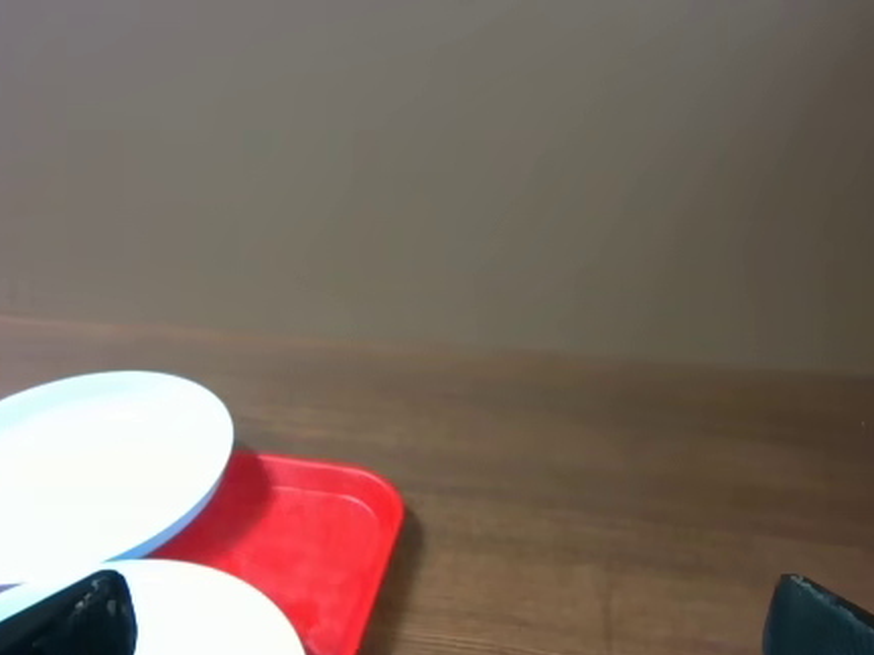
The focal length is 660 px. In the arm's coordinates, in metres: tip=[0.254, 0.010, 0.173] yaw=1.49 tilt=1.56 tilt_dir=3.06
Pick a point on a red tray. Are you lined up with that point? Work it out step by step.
Red tray: pixel (339, 532)
Where the gripper would land, going straight down: below the image
Gap right in the image ≈ -0.058 m
Gap up in the image ≈ 0.233 m
Image right, in the arm's axes = (cos(yaw), sin(yaw)) = (cos(1.49), sin(1.49)) = (0.081, 0.997)
Image up, in the arm's axes = (-sin(yaw), cos(yaw)) = (-0.997, 0.081)
Move = gap right * image right + gap up * image up = -0.058 * (0.081, 0.997) + 0.233 * (-0.997, 0.081) = (-0.237, -0.039) m
Target = tip + move = (0.254, 0.010) + (-0.237, -0.039) = (0.017, -0.029) m
Length of the move = sqrt((-0.237)^2 + (-0.039)^2) = 0.240 m
Lined up (within 0.02 m)? 0.240 >= 0.02, so no
